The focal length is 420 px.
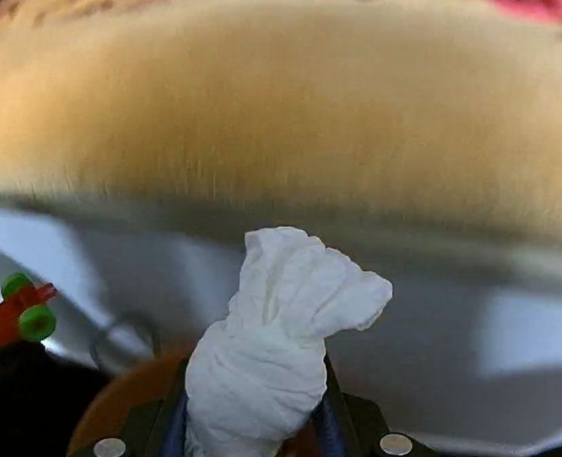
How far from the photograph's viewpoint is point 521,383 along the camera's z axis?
27.8cm

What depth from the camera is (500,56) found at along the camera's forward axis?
155 mm

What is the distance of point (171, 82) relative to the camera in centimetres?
16.1

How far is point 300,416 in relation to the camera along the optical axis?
0.094 meters

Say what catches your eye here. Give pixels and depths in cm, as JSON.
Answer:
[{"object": "twisted white paper tissue wad", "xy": [270, 380], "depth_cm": 9.4}, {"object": "yellow floral plush blanket", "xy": [318, 110], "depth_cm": 14.5}]

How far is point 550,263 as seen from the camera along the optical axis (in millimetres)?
154

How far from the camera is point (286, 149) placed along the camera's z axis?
0.149 m

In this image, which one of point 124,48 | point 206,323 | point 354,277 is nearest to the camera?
point 354,277

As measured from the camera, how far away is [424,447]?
0.073m

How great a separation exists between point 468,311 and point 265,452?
0.579 feet

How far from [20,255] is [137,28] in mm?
249

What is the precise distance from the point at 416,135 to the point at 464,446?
1.387 ft

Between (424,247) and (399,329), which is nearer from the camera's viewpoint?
(424,247)

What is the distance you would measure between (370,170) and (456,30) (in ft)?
0.345

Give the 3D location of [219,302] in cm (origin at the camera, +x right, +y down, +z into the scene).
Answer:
(-4.5, 5.4, 29.9)

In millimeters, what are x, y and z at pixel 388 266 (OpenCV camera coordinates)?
(50, 17, 188)

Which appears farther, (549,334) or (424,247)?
(549,334)

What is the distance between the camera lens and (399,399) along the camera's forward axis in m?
0.348
